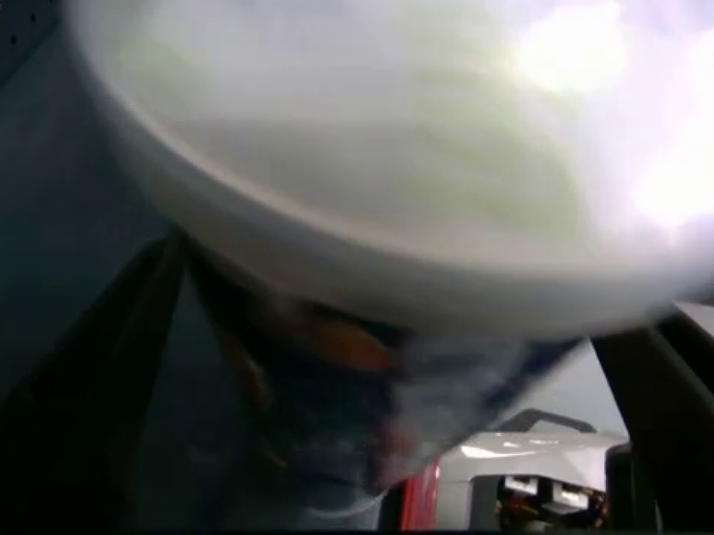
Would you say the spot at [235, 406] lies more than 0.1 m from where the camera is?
yes
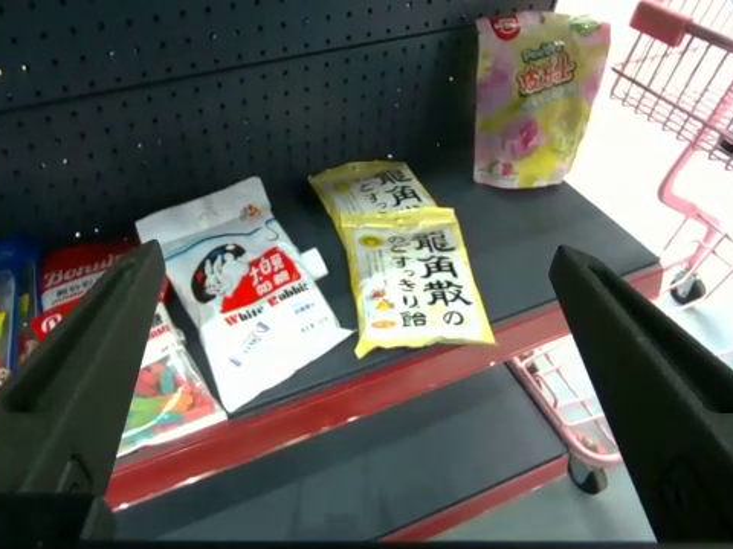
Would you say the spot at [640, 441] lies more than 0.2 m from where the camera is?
no
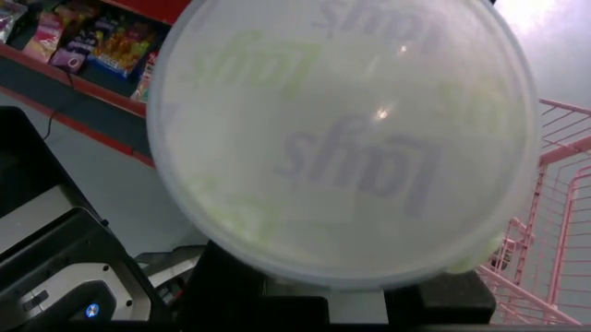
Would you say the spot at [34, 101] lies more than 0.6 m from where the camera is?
yes
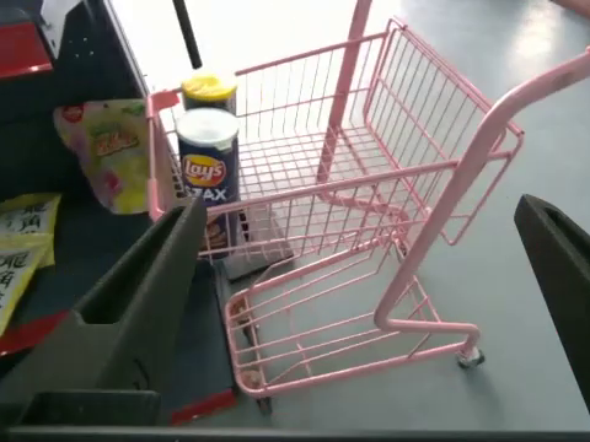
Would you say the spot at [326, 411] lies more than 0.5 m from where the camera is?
yes
